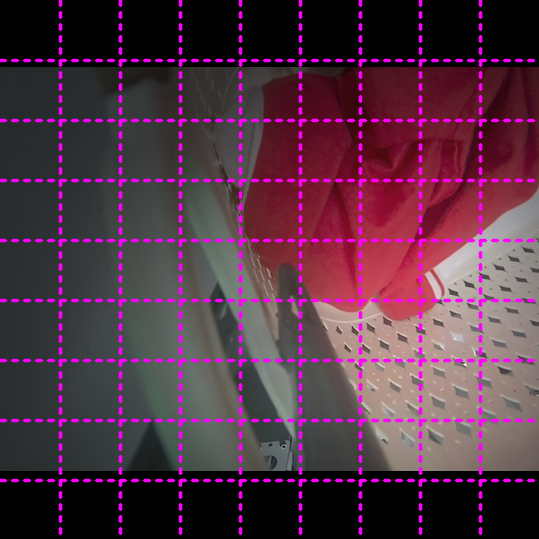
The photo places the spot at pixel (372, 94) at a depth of 14.5 cm.
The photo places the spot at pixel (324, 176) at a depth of 16.3 cm.
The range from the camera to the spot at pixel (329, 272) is 18.5 cm.
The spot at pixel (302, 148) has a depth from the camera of 16.1 cm.
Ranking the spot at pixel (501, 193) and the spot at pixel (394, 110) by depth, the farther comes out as the spot at pixel (501, 193).
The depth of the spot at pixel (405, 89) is 14.4 cm.
